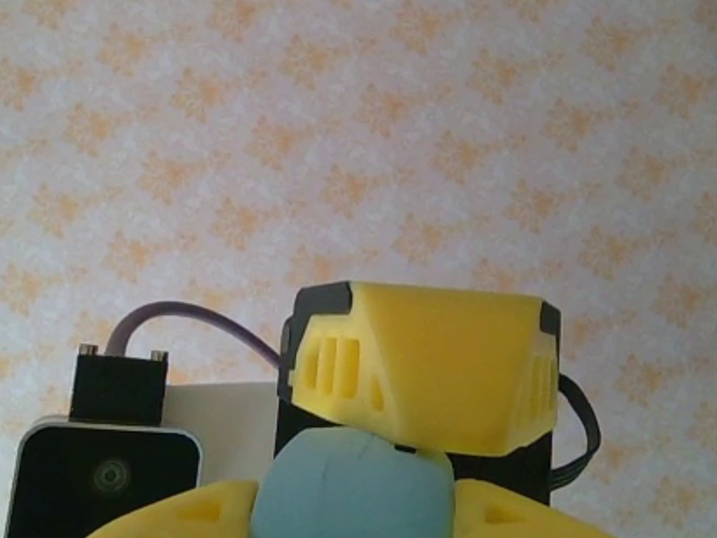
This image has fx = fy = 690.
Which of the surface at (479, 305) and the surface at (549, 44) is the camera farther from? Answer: the surface at (549, 44)
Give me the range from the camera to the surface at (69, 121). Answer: 73.7 cm
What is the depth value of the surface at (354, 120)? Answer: 72.8 cm
